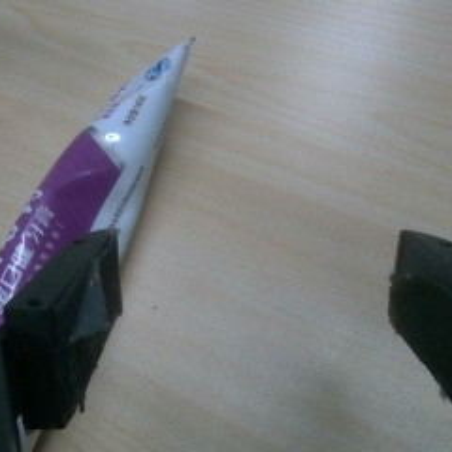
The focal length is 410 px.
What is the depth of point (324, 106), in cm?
20.4
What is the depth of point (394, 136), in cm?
19.1
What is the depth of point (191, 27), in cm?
24.5
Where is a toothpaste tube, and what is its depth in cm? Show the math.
Location: (87, 198)
Endpoints: (52, 168), (134, 222)
Size in pixels = √((134 - 52)² + (222 - 168)²) = 98 px
Physical size ≈ 3.4 cm
Distance = focal length · physical size / size in pixels = 410 · 3.4 / 98 = 14.2 cm
